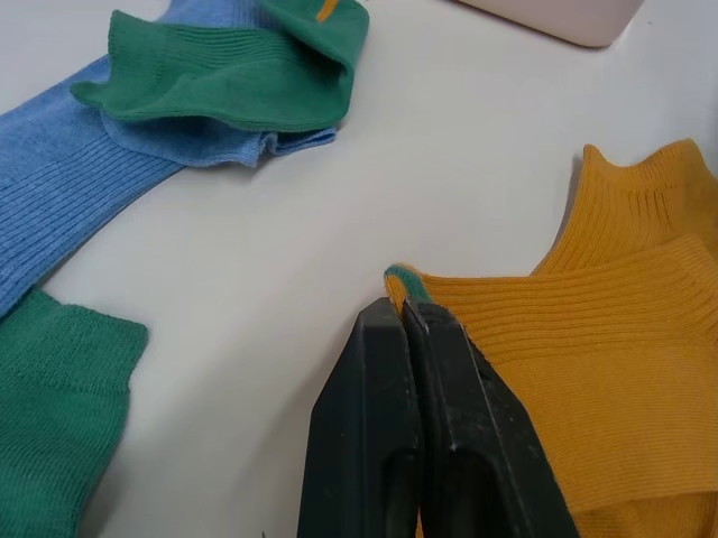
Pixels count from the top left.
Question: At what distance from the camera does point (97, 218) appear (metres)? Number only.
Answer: 0.155

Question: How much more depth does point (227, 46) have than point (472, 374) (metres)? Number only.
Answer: 0.131

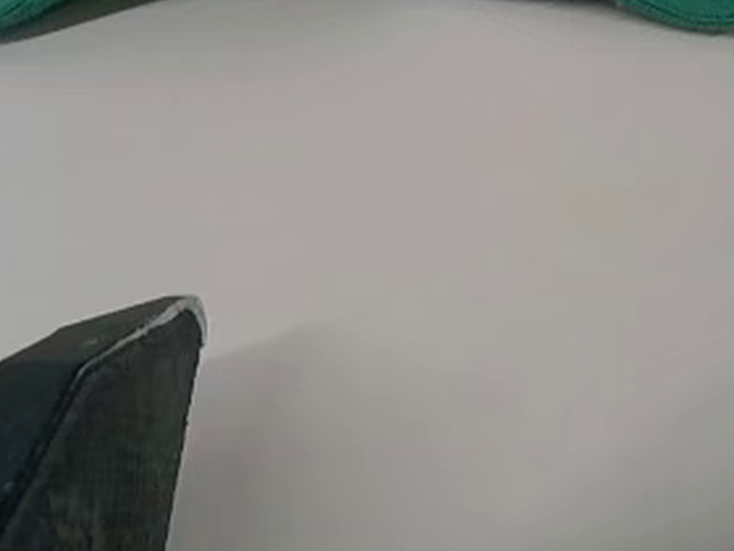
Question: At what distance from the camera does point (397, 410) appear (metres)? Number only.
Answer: 0.106

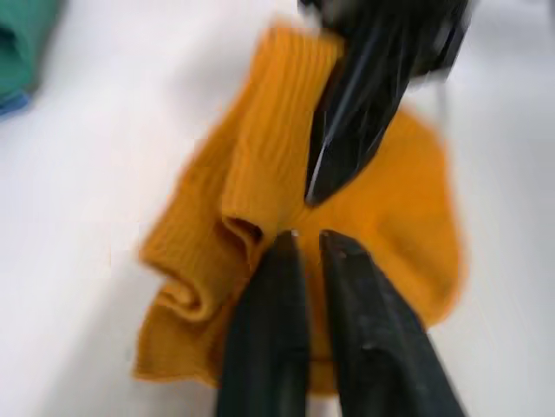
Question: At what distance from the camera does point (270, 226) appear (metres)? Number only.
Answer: 0.083

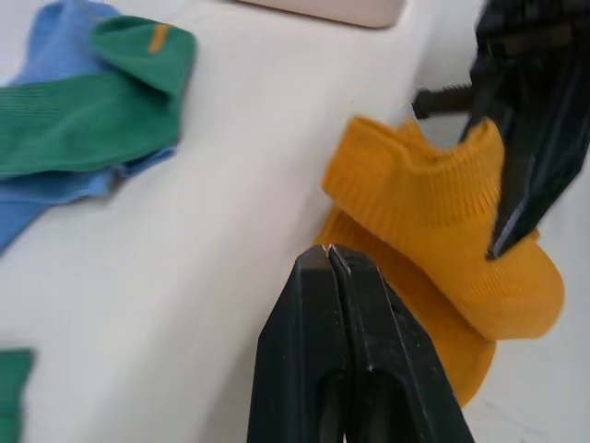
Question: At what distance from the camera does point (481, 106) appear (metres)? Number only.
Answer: 0.126

